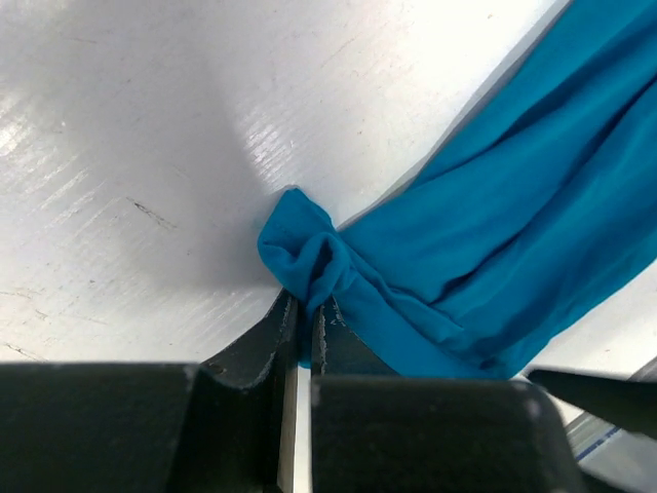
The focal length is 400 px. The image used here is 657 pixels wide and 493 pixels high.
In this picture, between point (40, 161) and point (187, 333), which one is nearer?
point (40, 161)

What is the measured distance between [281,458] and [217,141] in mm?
88

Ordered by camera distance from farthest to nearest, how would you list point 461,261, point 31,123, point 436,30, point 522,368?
point 522,368 → point 461,261 → point 436,30 → point 31,123

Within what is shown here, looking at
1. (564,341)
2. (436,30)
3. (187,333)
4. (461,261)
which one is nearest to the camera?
(436,30)

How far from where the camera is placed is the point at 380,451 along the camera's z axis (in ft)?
0.098

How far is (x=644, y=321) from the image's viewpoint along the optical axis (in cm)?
30.5

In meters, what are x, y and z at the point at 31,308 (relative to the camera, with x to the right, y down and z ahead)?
(-0.092, 0.019, 0.124)

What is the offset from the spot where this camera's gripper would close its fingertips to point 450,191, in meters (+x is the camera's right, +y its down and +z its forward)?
(0.054, -0.040, 0.008)

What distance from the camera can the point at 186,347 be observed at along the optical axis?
154 mm

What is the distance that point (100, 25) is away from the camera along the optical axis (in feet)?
0.311

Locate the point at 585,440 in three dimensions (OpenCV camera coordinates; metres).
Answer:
(0.246, 0.182, 0.378)

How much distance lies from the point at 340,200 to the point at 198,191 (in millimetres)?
50

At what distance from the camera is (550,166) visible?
171mm

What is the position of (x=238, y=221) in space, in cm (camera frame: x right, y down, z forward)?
(-3.0, -0.9, 13.5)

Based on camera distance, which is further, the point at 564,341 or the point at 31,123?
the point at 564,341

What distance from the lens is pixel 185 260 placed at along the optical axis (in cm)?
13.5

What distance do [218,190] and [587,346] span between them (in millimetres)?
293

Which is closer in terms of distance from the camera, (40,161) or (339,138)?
(40,161)

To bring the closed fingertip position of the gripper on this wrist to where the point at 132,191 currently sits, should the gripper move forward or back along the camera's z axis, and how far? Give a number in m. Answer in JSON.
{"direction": "back", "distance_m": 0.032}

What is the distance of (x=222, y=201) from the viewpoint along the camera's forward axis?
130 millimetres

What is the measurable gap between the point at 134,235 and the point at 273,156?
50 millimetres

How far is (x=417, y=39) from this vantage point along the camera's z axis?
0.412ft

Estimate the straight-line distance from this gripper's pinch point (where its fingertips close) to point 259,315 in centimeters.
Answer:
2.5

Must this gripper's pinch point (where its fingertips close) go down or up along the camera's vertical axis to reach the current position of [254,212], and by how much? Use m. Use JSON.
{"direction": "up", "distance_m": 0.030}

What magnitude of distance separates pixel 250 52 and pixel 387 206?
0.237ft

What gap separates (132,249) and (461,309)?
0.476 ft

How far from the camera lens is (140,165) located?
0.114 metres
